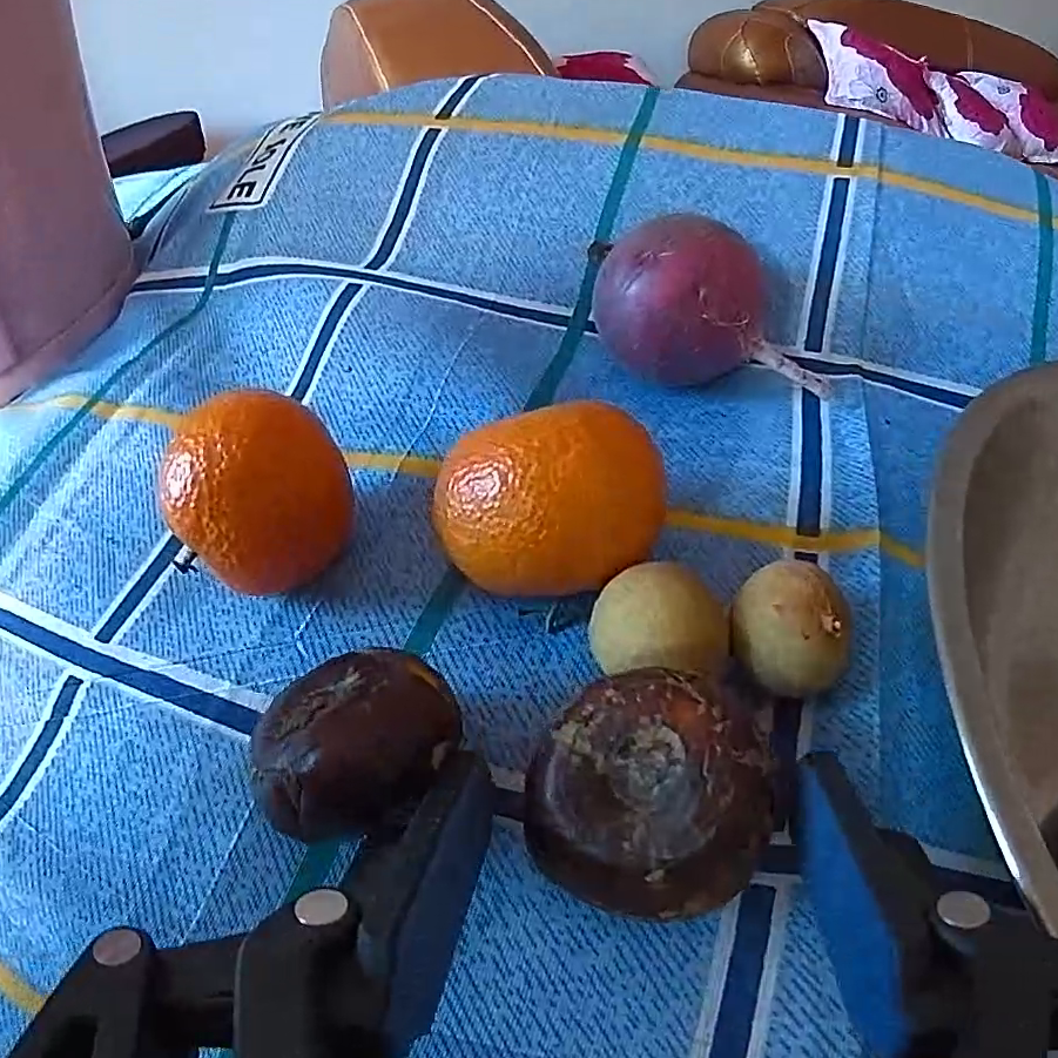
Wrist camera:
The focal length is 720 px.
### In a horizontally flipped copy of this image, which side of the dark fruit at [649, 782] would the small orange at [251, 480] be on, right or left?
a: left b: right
b: right

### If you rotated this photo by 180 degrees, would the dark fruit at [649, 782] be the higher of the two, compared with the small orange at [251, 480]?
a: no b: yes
b: yes

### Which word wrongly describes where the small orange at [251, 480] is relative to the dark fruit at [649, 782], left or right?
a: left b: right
b: right

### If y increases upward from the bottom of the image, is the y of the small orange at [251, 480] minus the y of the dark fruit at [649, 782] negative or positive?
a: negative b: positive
b: positive

